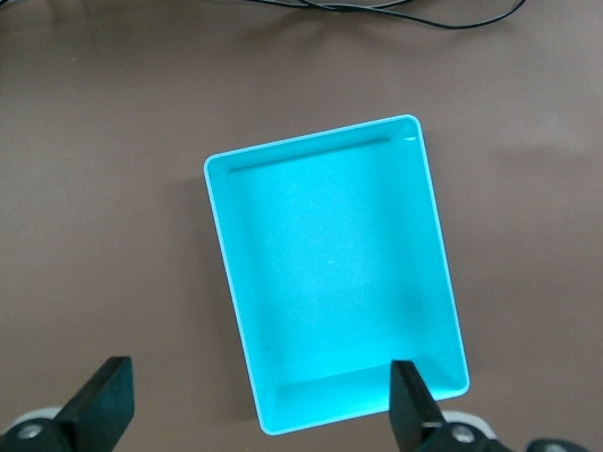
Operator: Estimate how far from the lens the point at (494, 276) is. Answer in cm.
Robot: ~59.4 cm
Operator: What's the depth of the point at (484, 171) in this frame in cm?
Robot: ~58.5 cm
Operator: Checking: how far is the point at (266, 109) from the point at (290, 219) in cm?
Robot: ~14.8 cm
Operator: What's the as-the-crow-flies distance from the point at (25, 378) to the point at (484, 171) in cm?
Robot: ~67.5 cm
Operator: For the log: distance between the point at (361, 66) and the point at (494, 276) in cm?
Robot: ~33.3 cm
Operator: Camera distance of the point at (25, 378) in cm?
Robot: ~58.5 cm
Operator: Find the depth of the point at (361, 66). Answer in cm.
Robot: ~57.2 cm
